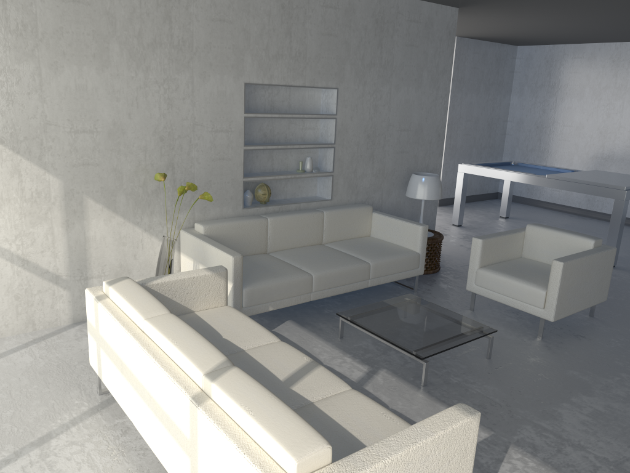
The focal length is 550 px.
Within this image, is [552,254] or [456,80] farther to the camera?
[456,80]

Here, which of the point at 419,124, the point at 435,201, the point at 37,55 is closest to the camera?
the point at 37,55

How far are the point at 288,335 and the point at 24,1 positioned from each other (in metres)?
2.61

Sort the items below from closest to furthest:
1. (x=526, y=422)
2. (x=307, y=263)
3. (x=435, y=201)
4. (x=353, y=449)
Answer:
(x=353, y=449) → (x=526, y=422) → (x=307, y=263) → (x=435, y=201)

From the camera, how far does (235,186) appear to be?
4.33m

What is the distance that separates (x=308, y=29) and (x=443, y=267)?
261 cm

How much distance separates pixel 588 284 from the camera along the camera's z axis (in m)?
4.01

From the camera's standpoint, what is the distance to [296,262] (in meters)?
4.16

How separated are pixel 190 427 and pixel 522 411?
6.30 feet

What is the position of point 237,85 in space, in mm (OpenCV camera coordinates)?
(-585, -1145, 4137)

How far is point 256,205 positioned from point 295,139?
2.37ft

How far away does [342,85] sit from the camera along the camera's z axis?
187 inches

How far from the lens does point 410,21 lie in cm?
506

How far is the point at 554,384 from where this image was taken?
329cm

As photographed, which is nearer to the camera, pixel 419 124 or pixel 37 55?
pixel 37 55

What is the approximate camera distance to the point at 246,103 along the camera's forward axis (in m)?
4.46

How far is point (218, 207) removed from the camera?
4280 mm

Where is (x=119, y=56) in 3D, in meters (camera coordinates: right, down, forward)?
(-1.28, -1.18, 3.57)

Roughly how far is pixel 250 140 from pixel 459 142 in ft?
15.8

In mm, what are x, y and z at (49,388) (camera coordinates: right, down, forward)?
(-1447, 830, 2974)

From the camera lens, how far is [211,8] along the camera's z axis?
12.7 feet

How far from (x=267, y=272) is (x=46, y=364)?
1494 mm

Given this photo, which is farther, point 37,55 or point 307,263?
point 307,263
